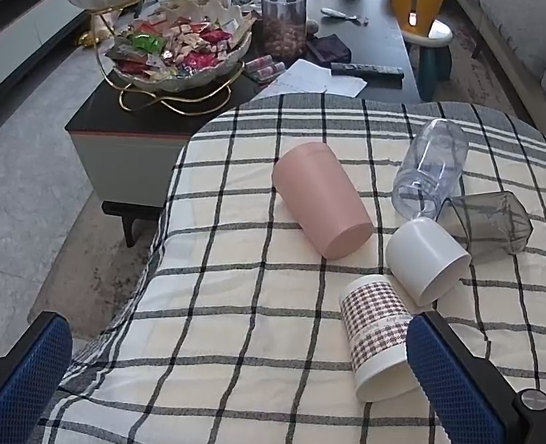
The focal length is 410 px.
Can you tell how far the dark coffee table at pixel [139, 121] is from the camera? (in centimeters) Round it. Approximately 72cm.
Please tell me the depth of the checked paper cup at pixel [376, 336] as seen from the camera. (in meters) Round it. Approximately 0.30m.
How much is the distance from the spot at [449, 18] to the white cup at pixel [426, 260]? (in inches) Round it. Approximately 88in.
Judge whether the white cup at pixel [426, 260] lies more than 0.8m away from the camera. Nope.
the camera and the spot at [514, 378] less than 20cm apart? Nope.
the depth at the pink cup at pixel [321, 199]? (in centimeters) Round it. Approximately 39cm.
